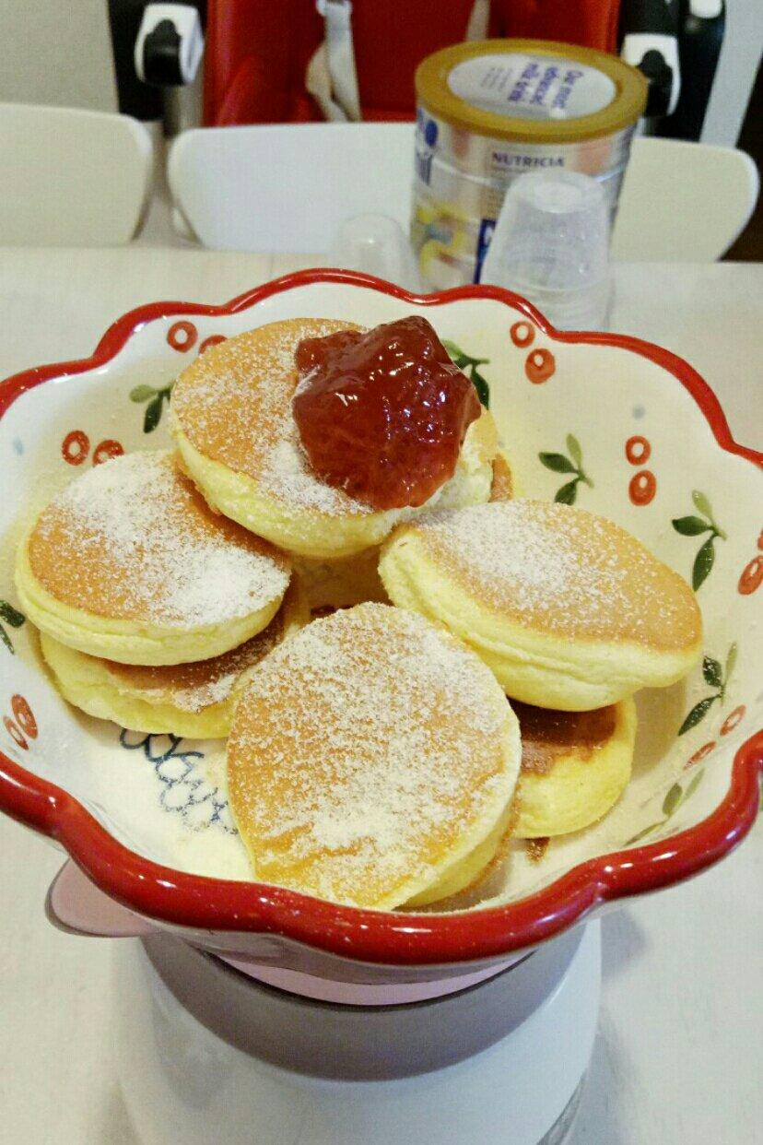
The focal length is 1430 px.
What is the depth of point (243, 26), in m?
0.98
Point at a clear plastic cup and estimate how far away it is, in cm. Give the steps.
Pixel: (554, 247)
Edge pixels: (536, 171), (573, 329)
Span in pixels = √((573 − 536)² + (329 − 171)²) = 162 px
Real span ≈ 7.5 cm
Depth = focal length × real span / span in pixels = 1430 × 7.5 / 162 = 66.2 cm
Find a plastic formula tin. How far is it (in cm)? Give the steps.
Pixel: (510, 136)
Edge pixels: (411, 223), (605, 53)
Span in pixels = √((605 − 411)² + (223 − 53)²) = 258 px
Real span ≈ 12.4 cm
Depth = focal length × real span / span in pixels = 1430 × 12.4 / 258 = 68.7 cm
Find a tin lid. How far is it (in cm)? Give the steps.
Pixel: (530, 90)
Edge pixels: (416, 81), (644, 98)
Span in pixels = √((644 − 416)² + (98 − 81)²) = 229 px
Real span ≈ 11.1 cm
Depth = focal length × real span / span in pixels = 1430 × 11.1 / 229 = 69.3 cm
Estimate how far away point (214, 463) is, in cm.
46.0
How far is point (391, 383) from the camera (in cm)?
46.5
